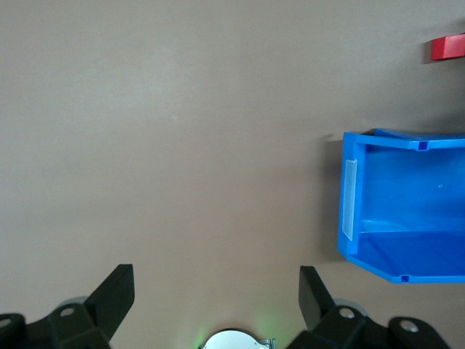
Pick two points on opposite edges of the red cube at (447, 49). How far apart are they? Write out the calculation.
Actual size ≈ 3.4 cm
Opposite edges: (446, 36), (449, 58)
Apparent size = √((449 − 446)² + (58 − 36)²) = 22 px
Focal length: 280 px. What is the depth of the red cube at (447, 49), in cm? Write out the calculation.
Depth = focal length × actual size ÷ apparent size = 280 × 3.4 ÷ 22 = 43.3 cm
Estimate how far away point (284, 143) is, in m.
0.539
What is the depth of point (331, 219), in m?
0.574
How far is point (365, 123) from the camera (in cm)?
52.0
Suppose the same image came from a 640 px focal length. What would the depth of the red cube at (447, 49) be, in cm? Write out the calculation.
Depth = focal length × actual size ÷ apparent size = 640 × 3.4 ÷ 22 = 98.9 cm
